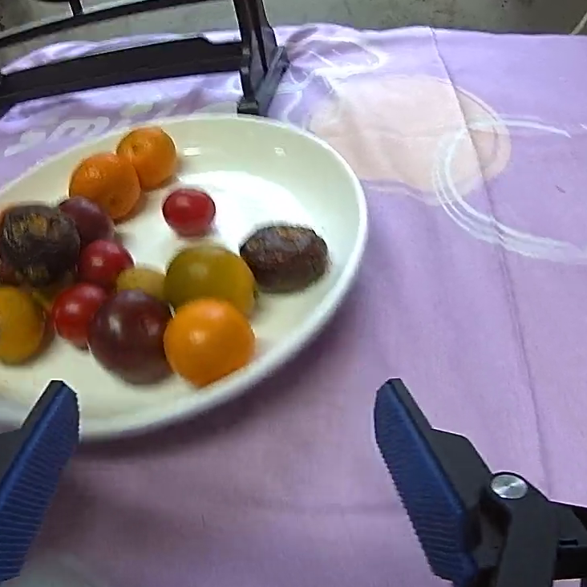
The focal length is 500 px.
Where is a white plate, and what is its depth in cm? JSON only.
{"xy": [263, 171], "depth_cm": 31.3}
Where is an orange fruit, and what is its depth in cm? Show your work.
Pixel: (209, 341)
Opposite edges: (167, 359), (246, 319)
Span in the image = √((246 - 167)² + (359 - 319)²) = 89 px
Actual span ≈ 3.4 cm
Distance = focal length × actual span / span in the image = 500 × 3.4 / 89 = 19.1 cm
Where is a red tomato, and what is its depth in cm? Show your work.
Pixel: (187, 210)
Opposite edges: (163, 212), (214, 212)
Span in the image = 214 - 163 = 51 px
Actual span ≈ 3.0 cm
Distance = focal length × actual span / span in the image = 500 × 3.0 / 51 = 29.4 cm
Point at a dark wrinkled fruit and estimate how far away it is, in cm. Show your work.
Pixel: (285, 257)
Opposite edges: (284, 224), (284, 291)
Span in the image = 291 - 224 = 67 px
Actual span ≈ 3.3 cm
Distance = focal length × actual span / span in the image = 500 × 3.3 / 67 = 24.6 cm
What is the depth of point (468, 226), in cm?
25.2
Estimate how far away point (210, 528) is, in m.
0.166
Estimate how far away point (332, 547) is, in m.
0.152
